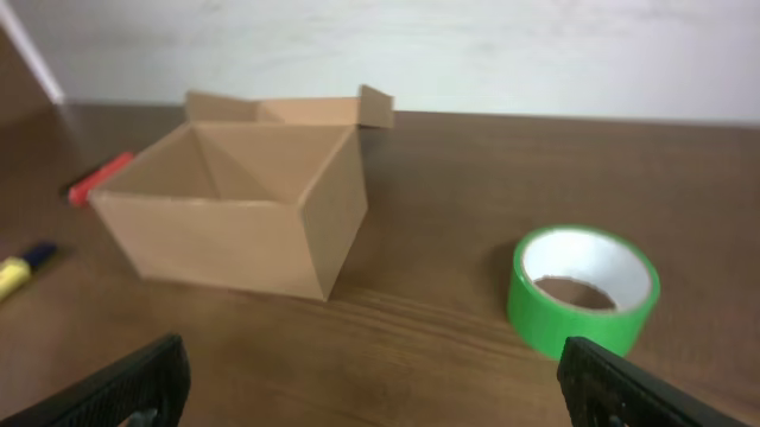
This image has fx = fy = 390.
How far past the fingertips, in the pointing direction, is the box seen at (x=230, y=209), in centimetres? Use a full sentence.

The forward offset of the box seen at (x=230, y=209) from the gripper's fingertips along the tool axis is 18.4 centimetres.

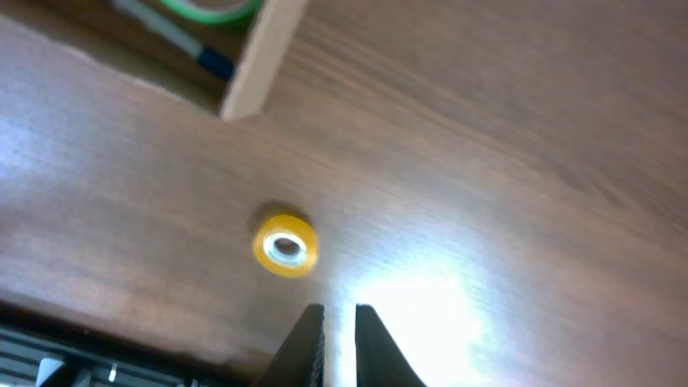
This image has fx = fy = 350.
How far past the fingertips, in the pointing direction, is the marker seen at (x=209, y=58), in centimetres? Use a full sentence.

The forward offset of the marker seen at (x=209, y=58) from the gripper's fingertips along the tool axis is 22.7 centimetres.

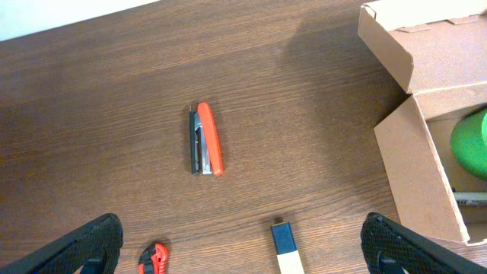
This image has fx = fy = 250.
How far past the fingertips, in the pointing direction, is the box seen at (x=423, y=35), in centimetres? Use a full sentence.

The forward offset of the box seen at (x=423, y=35) from the gripper's fingertips along the tool axis is 23.6 centimetres.

